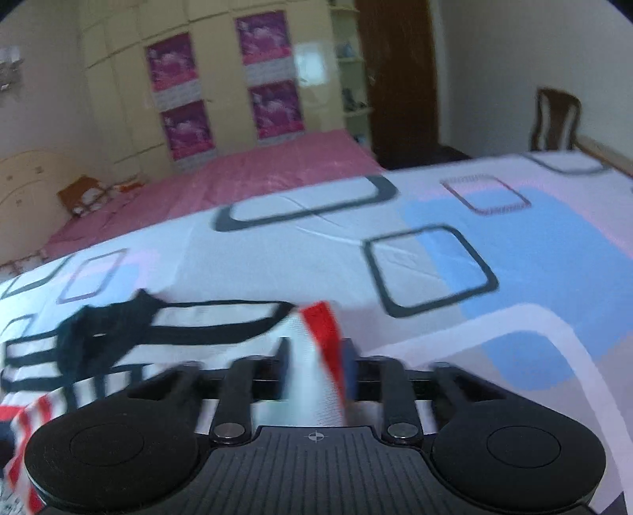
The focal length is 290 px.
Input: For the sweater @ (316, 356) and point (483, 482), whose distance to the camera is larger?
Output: The sweater @ (316, 356) is farther.
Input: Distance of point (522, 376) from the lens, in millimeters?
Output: It's about 147 mm away.
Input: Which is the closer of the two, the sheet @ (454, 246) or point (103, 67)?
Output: The sheet @ (454, 246) is nearer the lens.
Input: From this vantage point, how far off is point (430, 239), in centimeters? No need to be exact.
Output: 28 cm or so.
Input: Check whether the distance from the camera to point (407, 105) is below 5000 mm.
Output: yes
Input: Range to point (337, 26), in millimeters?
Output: It's 1895 mm away.
